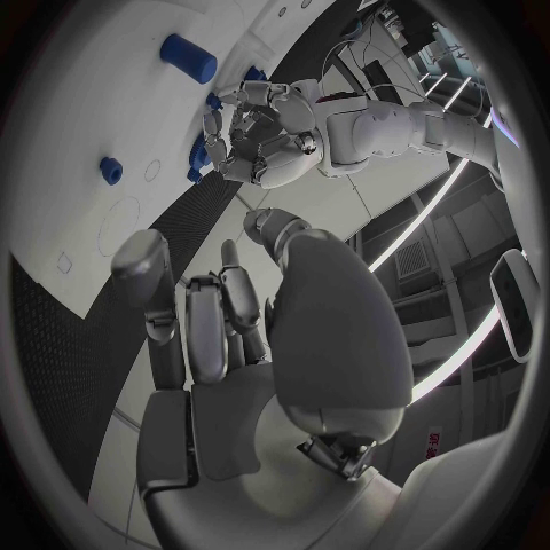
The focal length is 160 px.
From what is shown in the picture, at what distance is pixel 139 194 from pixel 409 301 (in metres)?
3.00

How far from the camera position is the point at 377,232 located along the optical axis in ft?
10.41

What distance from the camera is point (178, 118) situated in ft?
0.36

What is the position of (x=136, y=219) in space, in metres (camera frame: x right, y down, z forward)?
(-0.170, -0.056, 0.146)

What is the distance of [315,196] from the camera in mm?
1483

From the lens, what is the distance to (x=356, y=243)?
3378 mm

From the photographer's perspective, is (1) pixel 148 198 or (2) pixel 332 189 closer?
(1) pixel 148 198

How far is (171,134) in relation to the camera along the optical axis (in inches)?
4.64

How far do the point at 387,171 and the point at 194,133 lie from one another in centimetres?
187.1

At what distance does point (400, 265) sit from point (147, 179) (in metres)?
3.41

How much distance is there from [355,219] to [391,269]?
192.5 cm

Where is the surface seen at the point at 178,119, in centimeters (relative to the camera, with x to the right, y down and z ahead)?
(-9.7, -12.9, 11.2)

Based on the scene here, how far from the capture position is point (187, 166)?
0.20 metres

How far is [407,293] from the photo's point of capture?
2309mm

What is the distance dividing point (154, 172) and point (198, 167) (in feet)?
0.30

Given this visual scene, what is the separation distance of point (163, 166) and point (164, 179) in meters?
0.02

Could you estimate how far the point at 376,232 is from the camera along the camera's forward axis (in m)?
3.21

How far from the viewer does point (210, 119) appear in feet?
0.47

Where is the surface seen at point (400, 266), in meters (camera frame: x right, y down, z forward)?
(2.458, -0.125, 2.323)
